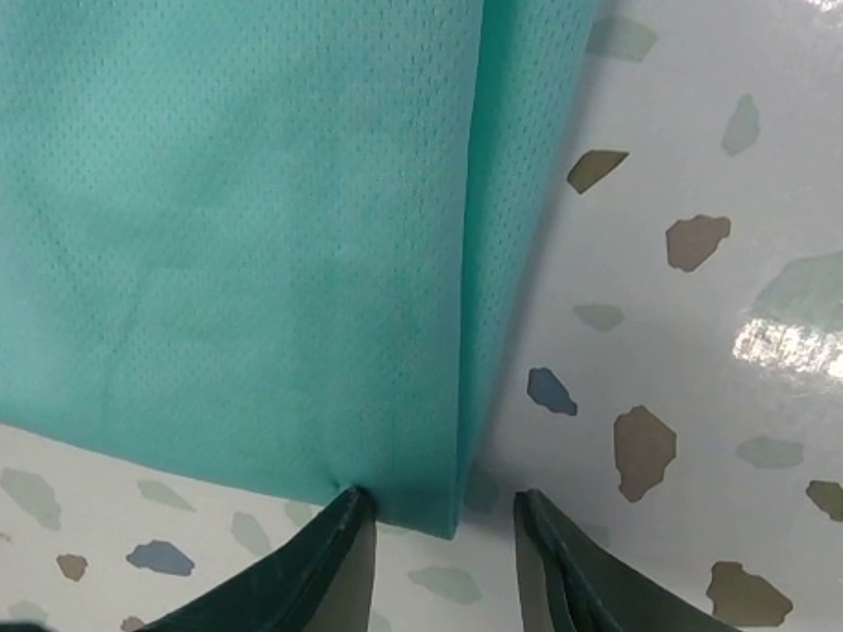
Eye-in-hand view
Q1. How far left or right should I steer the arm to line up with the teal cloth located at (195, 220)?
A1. 45 mm left.

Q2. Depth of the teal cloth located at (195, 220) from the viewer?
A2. 133 mm.

